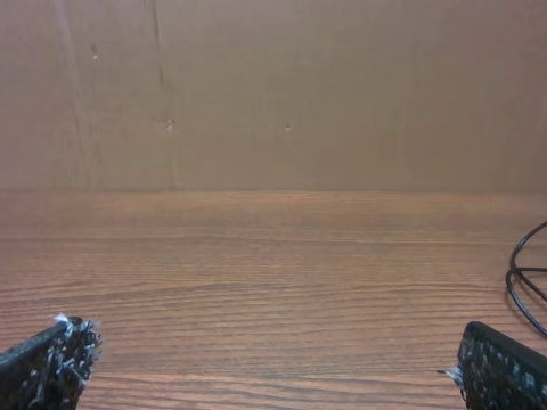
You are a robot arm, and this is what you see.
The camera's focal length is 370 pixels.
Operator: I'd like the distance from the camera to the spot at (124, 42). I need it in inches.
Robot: 21.7 in.
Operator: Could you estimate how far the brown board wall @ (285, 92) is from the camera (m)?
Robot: 0.573 m.
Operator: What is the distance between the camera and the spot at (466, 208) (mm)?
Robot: 568 mm.
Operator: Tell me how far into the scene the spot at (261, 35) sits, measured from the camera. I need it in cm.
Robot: 54.0 cm.
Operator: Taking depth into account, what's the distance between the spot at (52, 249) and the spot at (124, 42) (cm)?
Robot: 31.5 cm.
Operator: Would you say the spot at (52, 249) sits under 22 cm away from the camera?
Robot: Nope.
